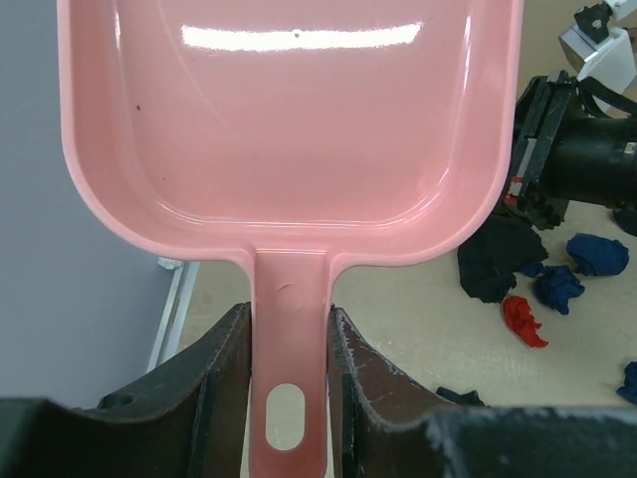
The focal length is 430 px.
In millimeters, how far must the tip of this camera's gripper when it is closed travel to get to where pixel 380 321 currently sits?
331

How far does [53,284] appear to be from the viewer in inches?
15.89

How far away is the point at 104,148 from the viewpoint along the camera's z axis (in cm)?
13.7

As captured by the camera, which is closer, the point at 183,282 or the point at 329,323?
the point at 329,323

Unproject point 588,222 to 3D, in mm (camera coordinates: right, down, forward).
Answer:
(286, -17, 453)

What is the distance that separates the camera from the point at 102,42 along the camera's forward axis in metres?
0.14

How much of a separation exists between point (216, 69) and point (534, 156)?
0.736 ft

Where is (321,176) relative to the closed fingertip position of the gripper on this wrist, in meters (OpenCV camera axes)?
(0.011, -0.049, 0.012)

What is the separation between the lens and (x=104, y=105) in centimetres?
14.0

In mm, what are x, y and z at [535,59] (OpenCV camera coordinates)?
(215, -177, 423)

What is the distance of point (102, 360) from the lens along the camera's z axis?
475 mm

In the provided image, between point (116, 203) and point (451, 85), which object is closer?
point (116, 203)

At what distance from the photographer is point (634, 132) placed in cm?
25.7

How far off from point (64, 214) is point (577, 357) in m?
0.51

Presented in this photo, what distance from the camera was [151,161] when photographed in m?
0.15

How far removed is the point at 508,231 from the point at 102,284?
43.9 cm

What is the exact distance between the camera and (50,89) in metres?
0.38

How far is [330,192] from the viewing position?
0.16 metres

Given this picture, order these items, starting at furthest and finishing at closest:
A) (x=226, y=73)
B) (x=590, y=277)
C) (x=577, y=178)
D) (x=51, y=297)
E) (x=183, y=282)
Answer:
(x=183, y=282)
(x=590, y=277)
(x=51, y=297)
(x=577, y=178)
(x=226, y=73)

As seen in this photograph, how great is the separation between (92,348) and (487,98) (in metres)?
0.47

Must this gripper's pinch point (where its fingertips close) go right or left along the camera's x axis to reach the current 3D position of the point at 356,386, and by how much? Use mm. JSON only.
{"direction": "right", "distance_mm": 17}

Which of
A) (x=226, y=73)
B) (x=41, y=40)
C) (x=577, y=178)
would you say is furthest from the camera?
(x=41, y=40)

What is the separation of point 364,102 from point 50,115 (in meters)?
0.35

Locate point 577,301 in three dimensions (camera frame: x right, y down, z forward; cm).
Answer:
(26.0, 6.3, 42.8)

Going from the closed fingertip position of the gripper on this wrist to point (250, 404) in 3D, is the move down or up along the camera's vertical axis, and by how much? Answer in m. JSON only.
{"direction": "down", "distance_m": 0.025}

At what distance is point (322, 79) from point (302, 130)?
0.02 metres

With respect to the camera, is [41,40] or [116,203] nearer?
[116,203]
